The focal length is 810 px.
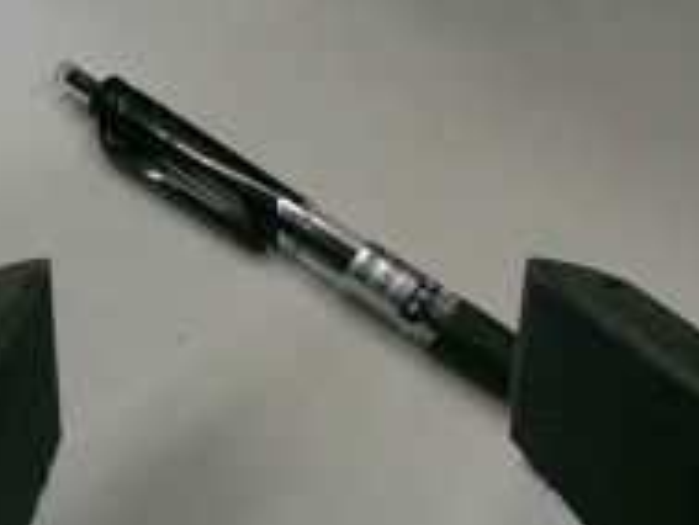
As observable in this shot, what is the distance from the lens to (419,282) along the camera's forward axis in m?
0.158

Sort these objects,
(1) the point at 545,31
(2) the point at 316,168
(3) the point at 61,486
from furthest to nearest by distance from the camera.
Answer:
(1) the point at 545,31
(2) the point at 316,168
(3) the point at 61,486

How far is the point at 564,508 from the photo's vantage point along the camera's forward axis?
0.153 m

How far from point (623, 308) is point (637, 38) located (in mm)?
168

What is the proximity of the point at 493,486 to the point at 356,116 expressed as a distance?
89 mm

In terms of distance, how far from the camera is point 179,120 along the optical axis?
0.165 m

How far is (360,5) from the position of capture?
0.215m

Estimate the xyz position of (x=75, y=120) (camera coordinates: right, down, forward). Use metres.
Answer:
(-0.061, -0.032, 0.171)

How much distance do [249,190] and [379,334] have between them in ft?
0.127

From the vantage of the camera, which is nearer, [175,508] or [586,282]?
[586,282]

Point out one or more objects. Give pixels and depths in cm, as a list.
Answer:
- black pen (279, 212): 16.0 cm

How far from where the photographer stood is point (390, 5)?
0.218m

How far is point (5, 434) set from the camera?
74 millimetres

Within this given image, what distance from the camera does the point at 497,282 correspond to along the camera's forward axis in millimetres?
177

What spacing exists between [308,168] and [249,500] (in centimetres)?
7.6

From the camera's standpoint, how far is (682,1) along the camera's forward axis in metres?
0.251

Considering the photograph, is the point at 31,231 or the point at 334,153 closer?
the point at 31,231

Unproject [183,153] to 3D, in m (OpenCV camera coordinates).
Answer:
(-0.034, -0.022, 0.162)
